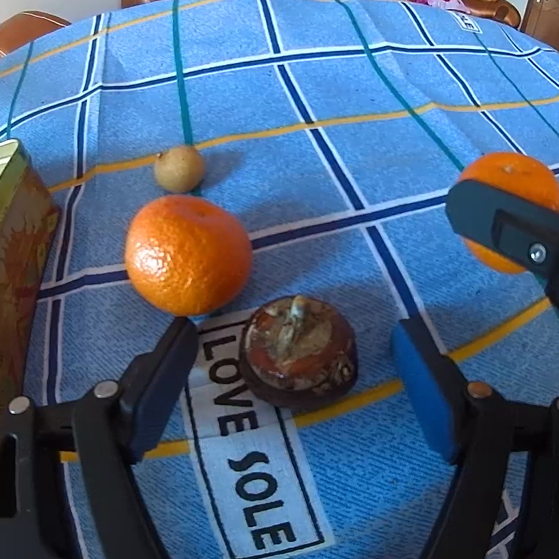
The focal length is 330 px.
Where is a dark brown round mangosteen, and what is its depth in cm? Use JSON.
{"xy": [301, 364], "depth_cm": 9.3}
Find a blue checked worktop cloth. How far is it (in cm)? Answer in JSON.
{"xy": [411, 98], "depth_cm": 22.2}
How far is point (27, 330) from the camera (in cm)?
11.0
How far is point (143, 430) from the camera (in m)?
0.064
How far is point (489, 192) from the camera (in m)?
0.084
